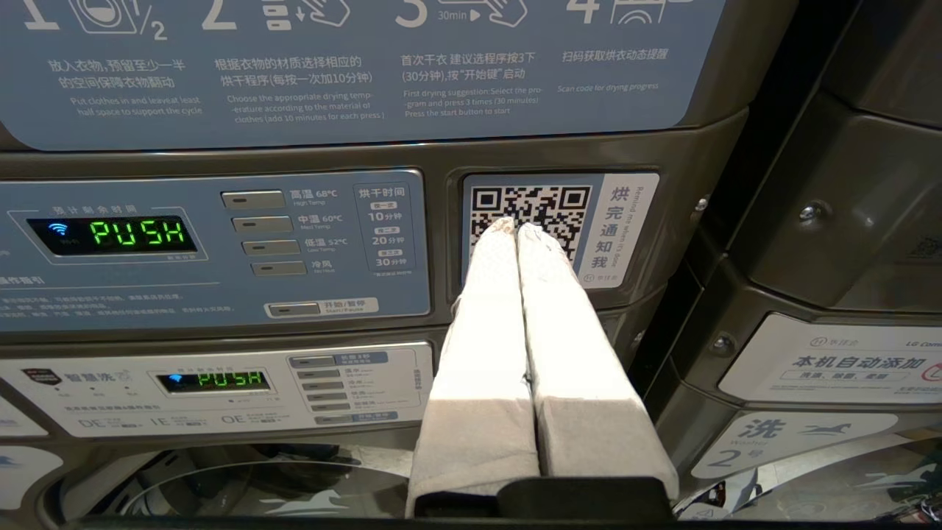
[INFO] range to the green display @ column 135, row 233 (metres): 0.23
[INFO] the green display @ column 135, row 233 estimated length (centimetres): 7
